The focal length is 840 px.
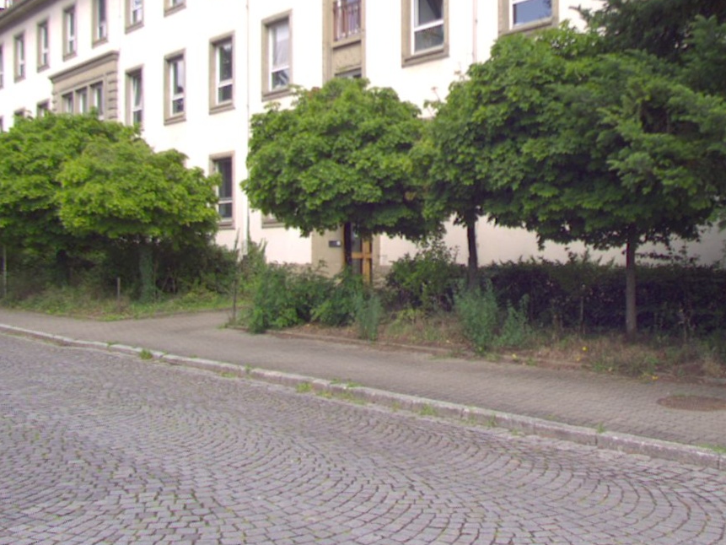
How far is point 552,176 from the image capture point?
35.1 feet

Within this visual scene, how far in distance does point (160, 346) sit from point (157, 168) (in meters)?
7.31

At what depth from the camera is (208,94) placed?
25914mm

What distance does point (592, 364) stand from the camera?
987cm

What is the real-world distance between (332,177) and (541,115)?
463 centimetres

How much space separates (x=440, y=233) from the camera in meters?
15.4

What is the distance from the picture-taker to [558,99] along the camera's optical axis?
952cm

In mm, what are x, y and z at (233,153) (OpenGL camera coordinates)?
(-3763, 3385, -24747)

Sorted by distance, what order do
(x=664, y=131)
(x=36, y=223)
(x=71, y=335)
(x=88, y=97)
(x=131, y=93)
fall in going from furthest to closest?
(x=88, y=97) > (x=131, y=93) > (x=36, y=223) > (x=71, y=335) > (x=664, y=131)

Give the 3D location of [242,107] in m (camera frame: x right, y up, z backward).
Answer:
(-3.46, 4.66, -24.45)

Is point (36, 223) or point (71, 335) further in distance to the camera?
point (36, 223)

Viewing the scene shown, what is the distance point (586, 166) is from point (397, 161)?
145 inches

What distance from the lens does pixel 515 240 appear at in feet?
54.5

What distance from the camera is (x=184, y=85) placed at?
2953 cm

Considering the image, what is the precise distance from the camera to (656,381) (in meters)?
9.02

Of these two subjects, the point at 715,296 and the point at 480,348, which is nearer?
the point at 480,348

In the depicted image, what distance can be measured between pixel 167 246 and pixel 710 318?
15271 millimetres

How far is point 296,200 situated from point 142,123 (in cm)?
1695

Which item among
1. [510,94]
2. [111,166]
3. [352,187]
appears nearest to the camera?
[510,94]

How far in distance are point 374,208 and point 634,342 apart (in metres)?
5.13

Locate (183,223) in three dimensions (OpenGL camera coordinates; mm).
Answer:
(-4162, 1121, -19917)

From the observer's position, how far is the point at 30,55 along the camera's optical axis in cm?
3788

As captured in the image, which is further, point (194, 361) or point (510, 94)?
point (194, 361)
